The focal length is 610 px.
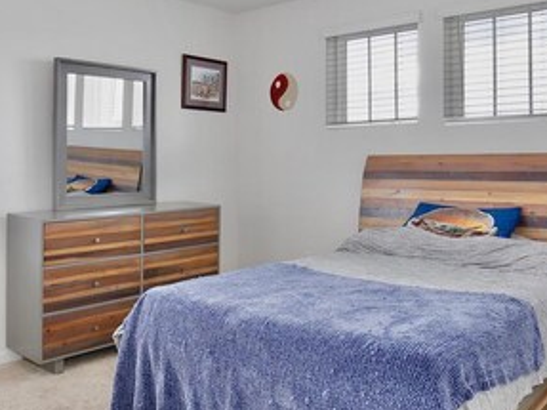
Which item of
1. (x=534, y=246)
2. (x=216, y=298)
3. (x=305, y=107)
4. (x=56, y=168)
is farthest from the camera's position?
(x=305, y=107)

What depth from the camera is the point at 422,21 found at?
4.18 m

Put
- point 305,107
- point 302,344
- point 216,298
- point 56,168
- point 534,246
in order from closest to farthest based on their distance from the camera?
point 302,344
point 216,298
point 534,246
point 56,168
point 305,107

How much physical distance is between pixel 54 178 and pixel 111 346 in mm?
1177

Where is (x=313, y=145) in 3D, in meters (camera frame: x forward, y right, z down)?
(4.87, 0.32, -0.48)

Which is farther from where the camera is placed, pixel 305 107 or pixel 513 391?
pixel 305 107

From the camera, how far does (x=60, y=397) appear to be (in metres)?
3.37

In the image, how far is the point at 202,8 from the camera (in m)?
5.03

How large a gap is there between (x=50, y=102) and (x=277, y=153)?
1.88 m

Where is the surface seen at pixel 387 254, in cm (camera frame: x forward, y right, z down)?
(370, 69, 29)

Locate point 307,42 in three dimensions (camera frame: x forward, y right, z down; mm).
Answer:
(4848, 279, -1319)

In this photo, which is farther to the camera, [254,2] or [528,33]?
[254,2]

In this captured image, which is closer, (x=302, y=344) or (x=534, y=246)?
(x=302, y=344)

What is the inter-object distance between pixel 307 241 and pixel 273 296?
236cm

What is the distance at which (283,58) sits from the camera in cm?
503

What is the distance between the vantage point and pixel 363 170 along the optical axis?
179 inches

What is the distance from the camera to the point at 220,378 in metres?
2.36

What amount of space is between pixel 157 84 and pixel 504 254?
282cm

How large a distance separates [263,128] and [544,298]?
9.87 feet

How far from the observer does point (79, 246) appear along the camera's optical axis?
3.74 meters

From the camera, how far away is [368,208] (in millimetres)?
4388

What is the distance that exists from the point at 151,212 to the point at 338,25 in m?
2.02

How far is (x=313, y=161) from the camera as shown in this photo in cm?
488
